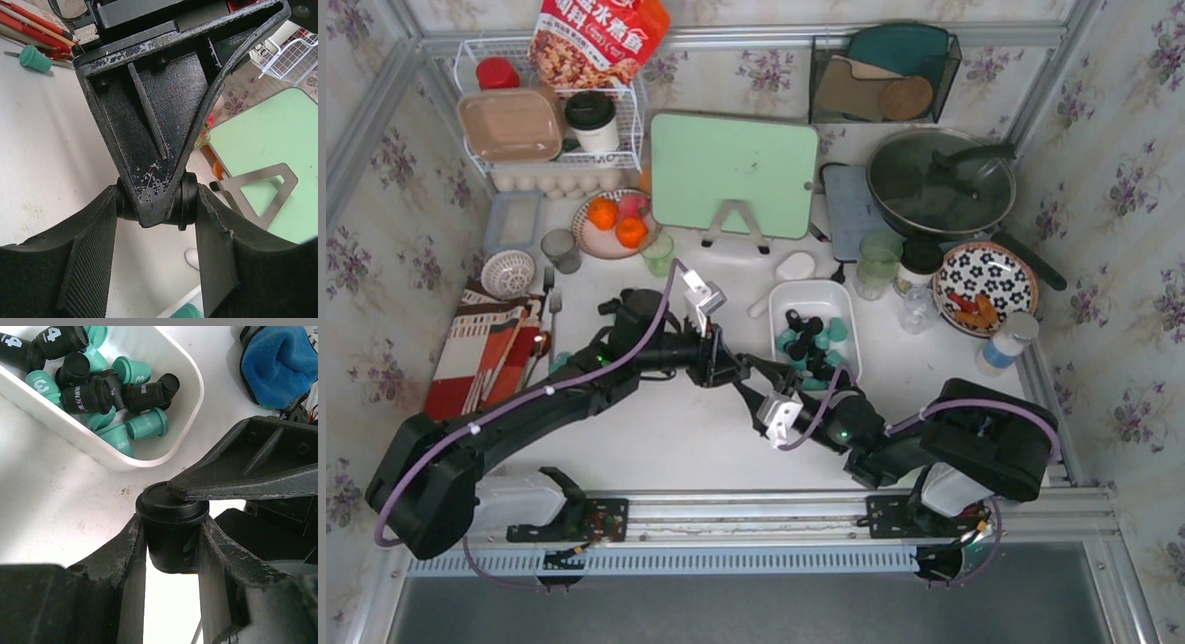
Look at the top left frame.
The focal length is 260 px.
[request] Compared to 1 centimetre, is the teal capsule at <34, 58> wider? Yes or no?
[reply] Yes
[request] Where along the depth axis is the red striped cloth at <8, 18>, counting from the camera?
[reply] 44.5 centimetres
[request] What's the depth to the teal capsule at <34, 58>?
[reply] 41.5 centimetres
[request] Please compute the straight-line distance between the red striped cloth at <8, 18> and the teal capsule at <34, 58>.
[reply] 10.5 centimetres
